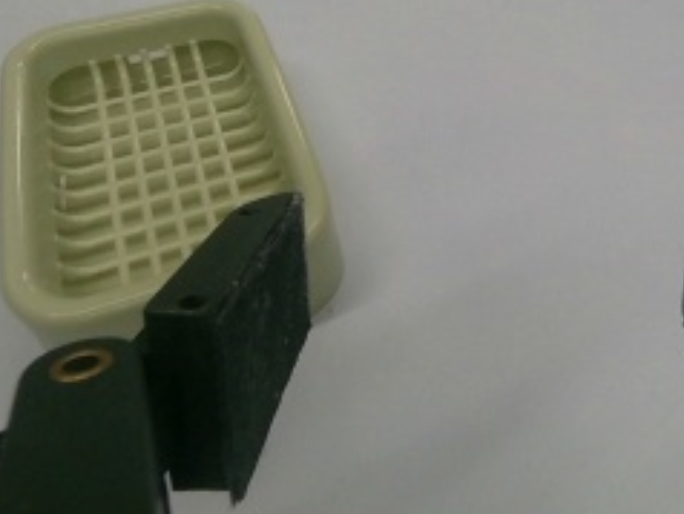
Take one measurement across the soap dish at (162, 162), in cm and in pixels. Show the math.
True span ≈ 8.6 cm
Opposite edges: (1, 189), (312, 149)
Apparent span = √((312 - 1)² + (189 - 149)²) = 314 px
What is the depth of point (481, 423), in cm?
17.1
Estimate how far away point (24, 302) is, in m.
0.152
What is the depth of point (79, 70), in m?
0.220
